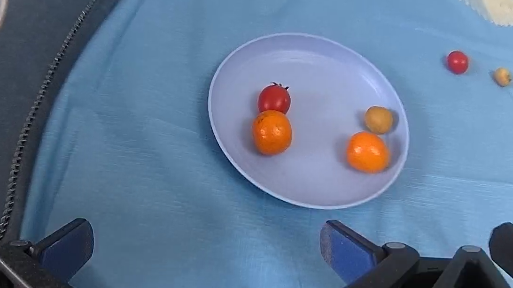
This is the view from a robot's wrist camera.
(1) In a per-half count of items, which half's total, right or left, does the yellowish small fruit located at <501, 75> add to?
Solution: Right
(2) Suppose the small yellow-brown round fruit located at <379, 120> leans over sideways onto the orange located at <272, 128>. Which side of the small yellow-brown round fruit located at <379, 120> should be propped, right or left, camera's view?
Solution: Left
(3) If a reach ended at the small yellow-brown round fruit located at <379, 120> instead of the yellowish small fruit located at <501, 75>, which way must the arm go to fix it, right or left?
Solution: Right
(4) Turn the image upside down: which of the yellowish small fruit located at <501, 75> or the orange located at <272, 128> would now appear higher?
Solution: The orange
